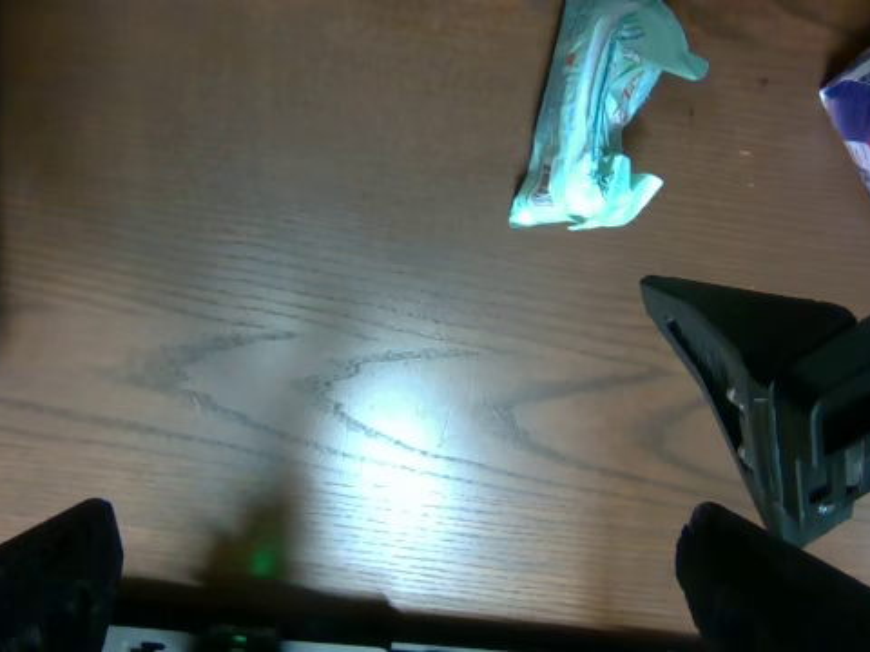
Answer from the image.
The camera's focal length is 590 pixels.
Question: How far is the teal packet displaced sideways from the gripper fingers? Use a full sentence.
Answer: I need to move sideways to line up with the teal packet, and the move is 96 mm right.

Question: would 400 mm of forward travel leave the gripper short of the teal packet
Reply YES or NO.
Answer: NO

